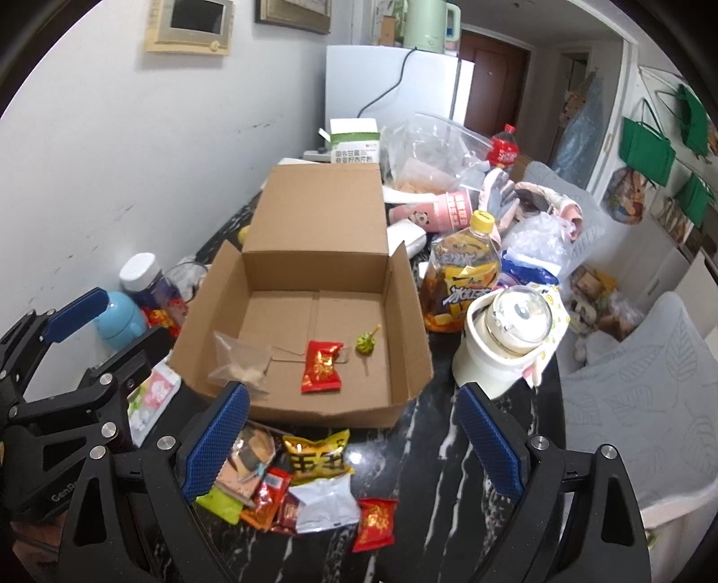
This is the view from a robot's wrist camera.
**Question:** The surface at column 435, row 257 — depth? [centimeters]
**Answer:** 36.0 cm.

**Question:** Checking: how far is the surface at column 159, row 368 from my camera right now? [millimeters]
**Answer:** 347 mm.

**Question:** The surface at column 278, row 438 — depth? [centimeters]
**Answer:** 29.3 cm.

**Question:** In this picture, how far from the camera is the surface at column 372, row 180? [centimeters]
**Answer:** 49.8 cm.

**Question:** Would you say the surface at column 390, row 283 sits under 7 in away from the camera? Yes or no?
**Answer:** No.

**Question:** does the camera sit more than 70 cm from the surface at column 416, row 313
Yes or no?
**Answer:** No.

